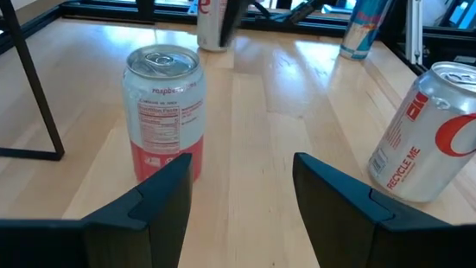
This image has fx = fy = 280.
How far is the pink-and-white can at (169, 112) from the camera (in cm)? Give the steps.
True size ≈ 6.0 cm
Edge pixels: (125, 112), (206, 112)
Size in pixels = 206 - 125 = 81 px
Depth = focal length * true size / size in pixels = 280 * 6.0 / 81 = 20.7 cm
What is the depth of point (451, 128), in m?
0.212
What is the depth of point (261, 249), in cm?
22.3
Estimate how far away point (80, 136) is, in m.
0.312
